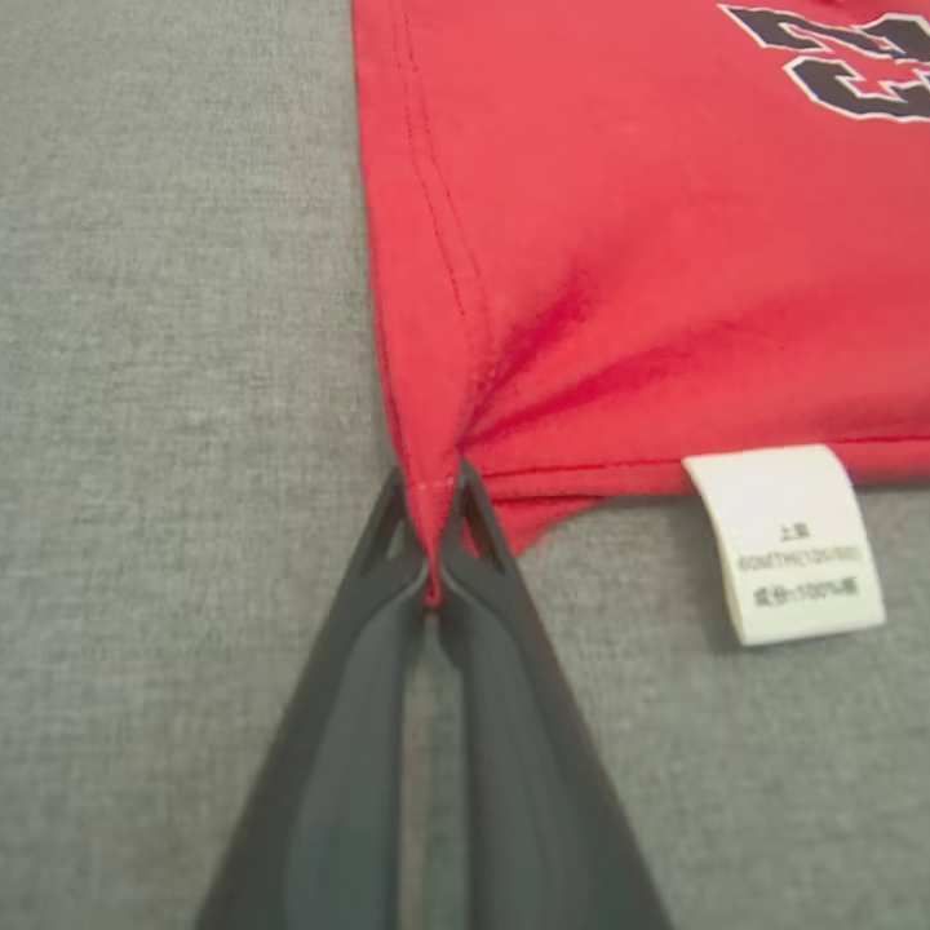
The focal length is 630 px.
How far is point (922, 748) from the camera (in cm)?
9.2
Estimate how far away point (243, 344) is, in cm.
11.9
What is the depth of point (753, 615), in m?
0.094
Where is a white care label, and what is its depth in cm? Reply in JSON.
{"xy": [788, 541], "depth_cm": 9.8}
